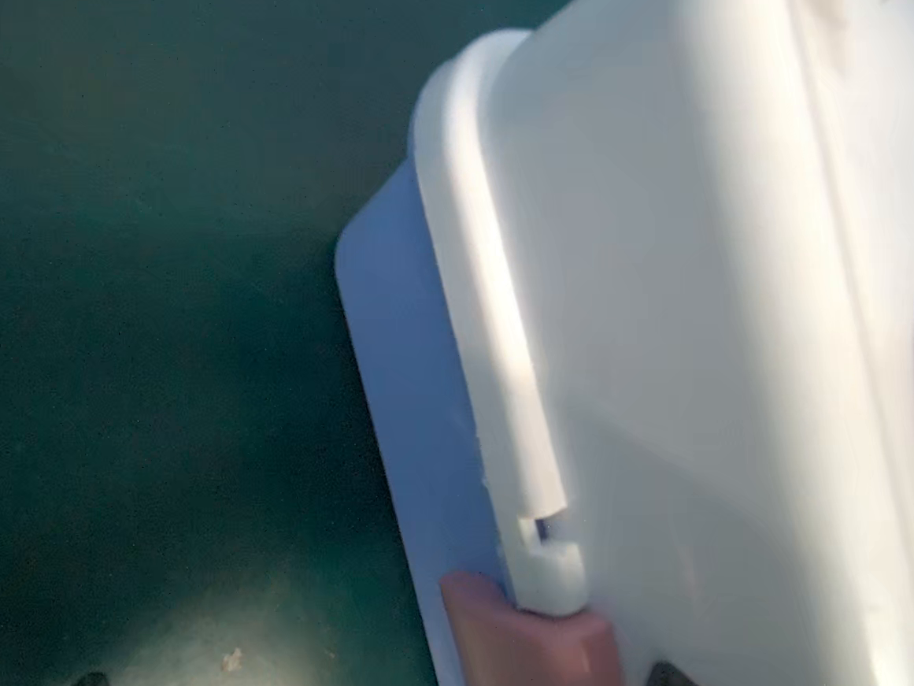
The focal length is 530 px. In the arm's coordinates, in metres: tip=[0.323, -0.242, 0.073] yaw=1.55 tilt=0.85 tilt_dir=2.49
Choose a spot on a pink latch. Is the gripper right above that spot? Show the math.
Pink latch: pixel (535, 675)
Where the gripper would land: (254, 611)
Offset right in the picture ≈ 0.028 m
Offset up in the picture ≈ -0.001 m
Picture right, in the arm's axes = (cos(yaw), sin(yaw)) = (cos(1.55), sin(1.55)) = (0.021, 1.000)
Picture up, in the arm's axes = (-sin(yaw), cos(yaw)) = (-1.000, 0.021)
Move = offset right * picture right + offset up * picture up = 0.028 * (0.021, 1.000) + (-0.001) * (-1.000, 0.021) = (0.002, 0.028) m
Goal = tip + move = (0.323, -0.242) + (0.002, 0.028) = (0.325, -0.214) m
Distance to move = sqrt(0.002^2 + 0.028^2) = 0.028 m
Lined up (within 0.02 m)? 0.028 >= 0.02, so no
